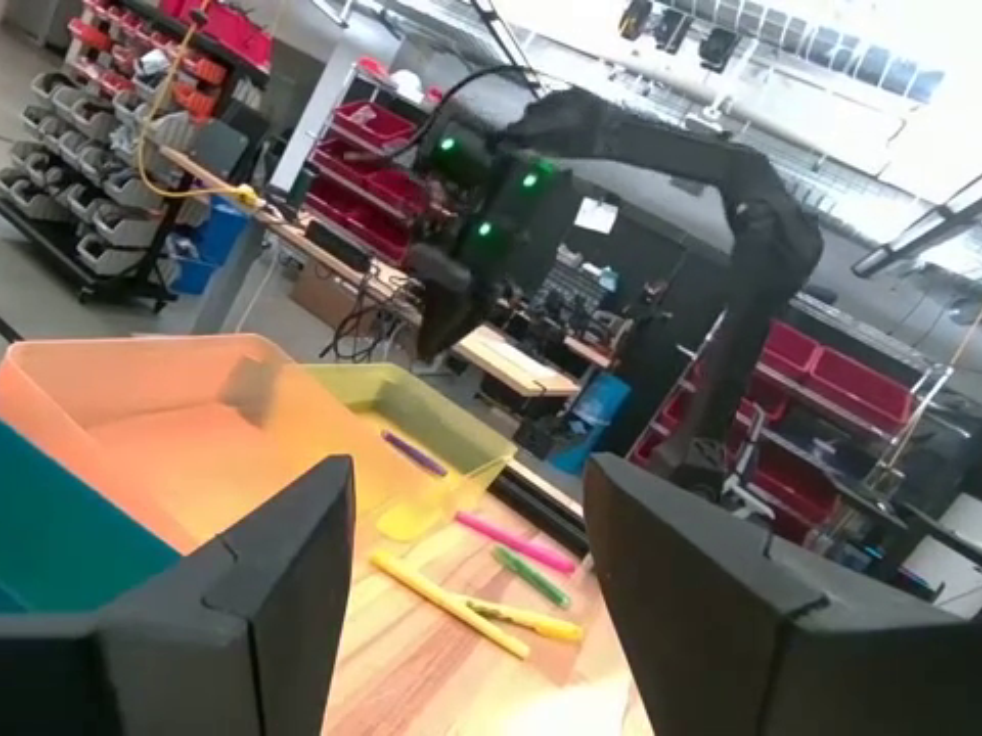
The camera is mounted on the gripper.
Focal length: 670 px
Determine whether the yellow marker at (447, 602) is within 50 cm of the end-effector fingertips.
Answer:
yes
